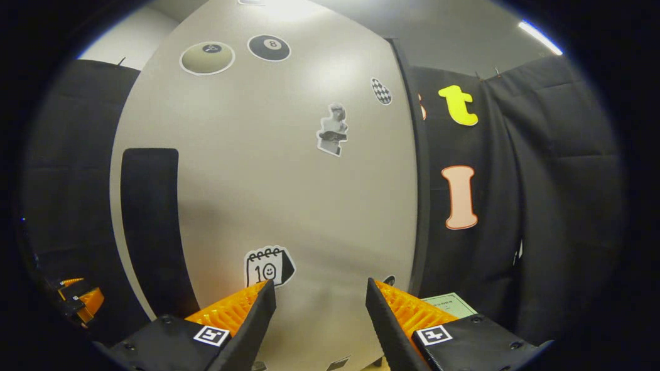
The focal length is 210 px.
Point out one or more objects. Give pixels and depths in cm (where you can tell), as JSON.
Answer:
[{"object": "pale green flat card", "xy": [449, 304], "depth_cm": 43.3}, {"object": "black handle strip", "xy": [149, 220]}]

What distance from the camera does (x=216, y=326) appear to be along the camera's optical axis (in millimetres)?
63

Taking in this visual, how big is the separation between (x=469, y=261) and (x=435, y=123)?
658 millimetres

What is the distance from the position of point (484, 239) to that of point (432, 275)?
0.942 feet

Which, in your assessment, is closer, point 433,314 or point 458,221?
point 433,314

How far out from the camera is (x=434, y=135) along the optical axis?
0.688 meters

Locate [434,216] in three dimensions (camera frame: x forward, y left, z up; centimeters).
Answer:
(66.3, -39.2, -12.2)

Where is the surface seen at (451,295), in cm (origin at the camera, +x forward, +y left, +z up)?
(48.4, -42.2, -40.7)

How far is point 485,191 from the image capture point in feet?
2.117

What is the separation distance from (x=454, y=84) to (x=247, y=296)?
3.578 feet

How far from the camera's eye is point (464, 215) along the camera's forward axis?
0.651m

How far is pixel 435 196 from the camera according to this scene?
0.669 metres

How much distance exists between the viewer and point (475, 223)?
2.100 ft

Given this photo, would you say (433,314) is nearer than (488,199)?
Yes

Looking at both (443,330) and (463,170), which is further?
(463,170)

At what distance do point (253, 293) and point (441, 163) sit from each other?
763 millimetres

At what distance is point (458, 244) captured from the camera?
64.5 cm

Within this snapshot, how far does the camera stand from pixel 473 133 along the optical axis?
673mm
